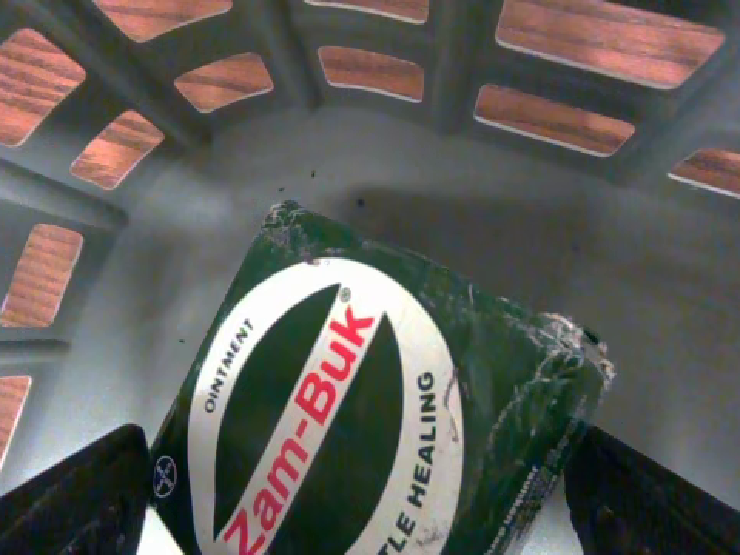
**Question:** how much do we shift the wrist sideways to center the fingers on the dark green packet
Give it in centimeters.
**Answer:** right: 0.6

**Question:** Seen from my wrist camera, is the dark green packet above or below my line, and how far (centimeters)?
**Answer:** up: 2.3

